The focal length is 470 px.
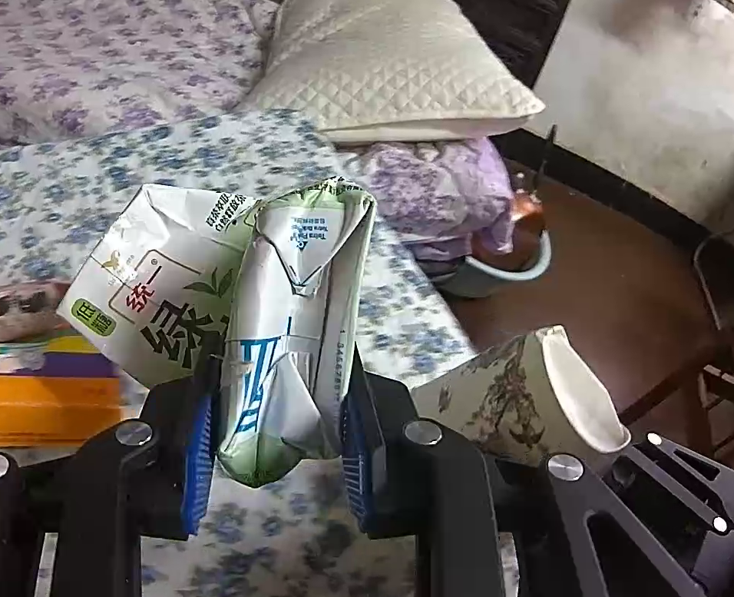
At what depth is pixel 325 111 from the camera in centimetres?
54.5

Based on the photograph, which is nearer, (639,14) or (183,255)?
(183,255)

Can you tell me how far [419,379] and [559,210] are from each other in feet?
4.498

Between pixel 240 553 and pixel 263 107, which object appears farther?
pixel 263 107

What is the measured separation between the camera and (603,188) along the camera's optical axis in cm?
155.3

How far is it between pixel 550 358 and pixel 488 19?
115.6 centimetres

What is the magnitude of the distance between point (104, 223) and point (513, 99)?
479 millimetres

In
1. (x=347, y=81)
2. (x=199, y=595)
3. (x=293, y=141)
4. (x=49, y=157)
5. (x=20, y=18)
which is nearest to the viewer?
(x=199, y=595)

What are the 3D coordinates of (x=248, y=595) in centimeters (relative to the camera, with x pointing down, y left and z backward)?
(12.8, 4.2, -16.8)

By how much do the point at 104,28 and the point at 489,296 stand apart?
1077 mm

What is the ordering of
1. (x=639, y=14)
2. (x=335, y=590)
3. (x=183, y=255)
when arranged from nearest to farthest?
(x=183, y=255)
(x=335, y=590)
(x=639, y=14)

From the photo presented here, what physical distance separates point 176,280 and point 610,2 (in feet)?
5.072

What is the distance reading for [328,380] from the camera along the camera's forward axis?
96 mm

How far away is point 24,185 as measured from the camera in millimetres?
250

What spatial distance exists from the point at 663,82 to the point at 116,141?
1.624 meters

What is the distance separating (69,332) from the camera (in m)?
0.189

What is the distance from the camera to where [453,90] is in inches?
20.93

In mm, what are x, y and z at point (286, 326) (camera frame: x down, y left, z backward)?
(6, 16, -94)

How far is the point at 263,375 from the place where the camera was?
0.300ft

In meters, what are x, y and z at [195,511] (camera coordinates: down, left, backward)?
(0.036, 0.026, -0.069)

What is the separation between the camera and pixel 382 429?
8.7 centimetres

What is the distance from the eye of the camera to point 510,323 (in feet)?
3.468

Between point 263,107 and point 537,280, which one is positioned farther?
point 537,280
